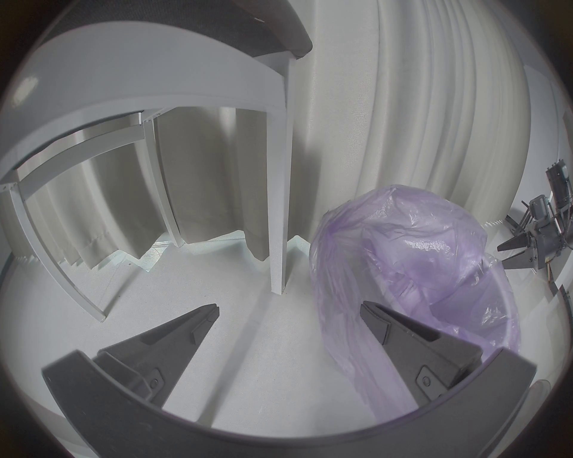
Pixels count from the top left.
[INFO] distance camera to the spot at pixel <232, 179>: 386 millimeters
[INFO] viewer distance to the spot at pixel <321, 146>: 315 millimeters
[INFO] depth reading for the spot at pixel <226, 132>: 313 millimeters
[INFO] farther target (the spot at pixel <224, 354>, the spot at pixel <379, 134>): The spot at pixel <379, 134>
[INFO] viewer distance to the spot at pixel <226, 243>: 486 millimeters
[INFO] range the spot at pixel <321, 146> to the spot at pixel <232, 179>: 237 millimeters
[INFO] the spot at pixel <285, 205> depth value: 216 millimeters
